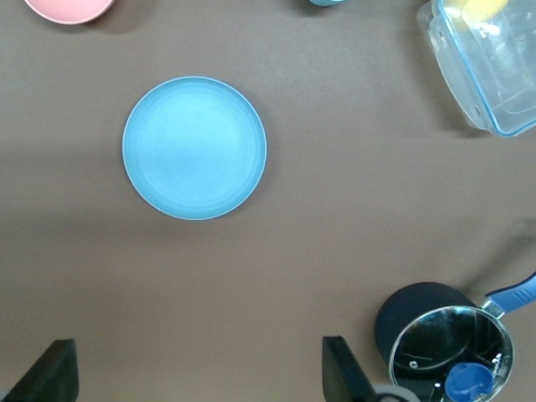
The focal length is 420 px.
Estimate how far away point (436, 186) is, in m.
0.61
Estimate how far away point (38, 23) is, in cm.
56.9
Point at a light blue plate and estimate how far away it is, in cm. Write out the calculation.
Pixel: (194, 135)
Edge pixels: (123, 148), (266, 148)
Apparent size = 266 - 123 = 143 px
Physical size ≈ 20.3 cm
Depth = focal length · physical size / apparent size = 420 · 20.3 / 143 = 59.6 cm
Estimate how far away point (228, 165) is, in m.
0.60
